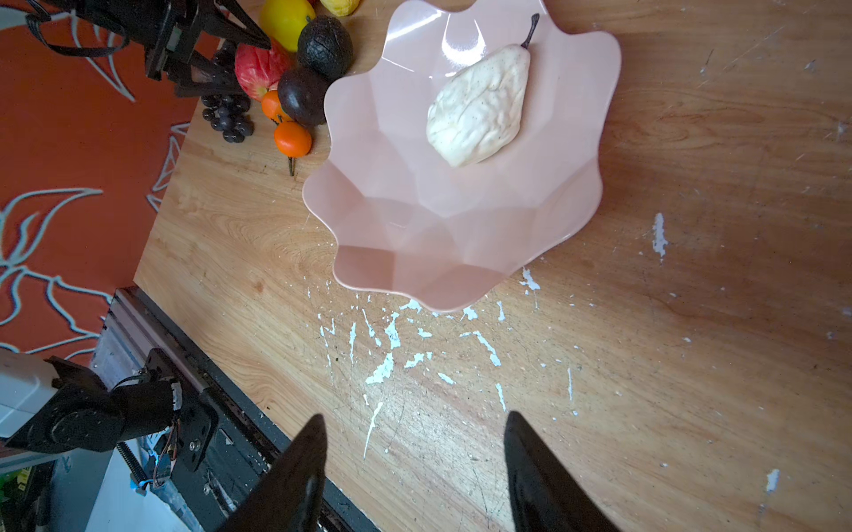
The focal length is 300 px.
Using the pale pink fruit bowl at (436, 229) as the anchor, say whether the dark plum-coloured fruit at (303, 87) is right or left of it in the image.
left
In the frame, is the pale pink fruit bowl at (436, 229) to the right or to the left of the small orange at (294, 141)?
right
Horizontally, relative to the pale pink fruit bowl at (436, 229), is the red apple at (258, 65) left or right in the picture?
left
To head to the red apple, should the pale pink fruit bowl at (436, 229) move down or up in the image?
up
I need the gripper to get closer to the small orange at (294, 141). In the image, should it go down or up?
up
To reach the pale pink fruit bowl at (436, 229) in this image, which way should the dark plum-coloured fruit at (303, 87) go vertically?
down
